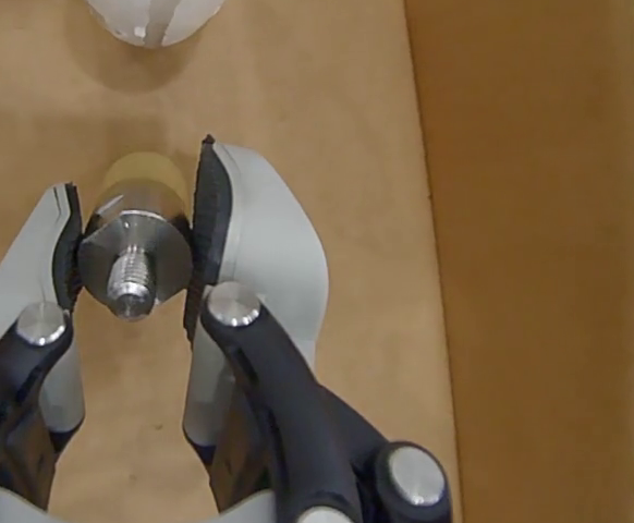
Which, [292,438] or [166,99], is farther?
[166,99]

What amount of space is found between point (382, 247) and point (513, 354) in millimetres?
46

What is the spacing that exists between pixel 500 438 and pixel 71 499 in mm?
140

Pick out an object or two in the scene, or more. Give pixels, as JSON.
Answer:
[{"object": "metal threaded fitting", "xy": [131, 263]}]

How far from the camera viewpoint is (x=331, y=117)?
16.4 centimetres

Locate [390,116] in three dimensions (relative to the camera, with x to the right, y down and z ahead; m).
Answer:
(0.023, -0.045, 0.170)

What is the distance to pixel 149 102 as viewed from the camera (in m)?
0.145

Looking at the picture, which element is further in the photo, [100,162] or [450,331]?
[450,331]

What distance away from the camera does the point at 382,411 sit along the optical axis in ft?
0.650

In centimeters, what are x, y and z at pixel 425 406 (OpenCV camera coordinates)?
(3.5, 4.9, 20.3)

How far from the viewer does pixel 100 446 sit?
170mm

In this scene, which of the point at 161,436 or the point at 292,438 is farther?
the point at 161,436

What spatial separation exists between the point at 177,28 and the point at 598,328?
0.118 meters

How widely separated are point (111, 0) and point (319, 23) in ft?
0.275

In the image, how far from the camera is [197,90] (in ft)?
0.488

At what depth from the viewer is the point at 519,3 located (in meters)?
0.127

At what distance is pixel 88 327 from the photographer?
0.158 m

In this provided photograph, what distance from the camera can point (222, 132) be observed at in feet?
0.508
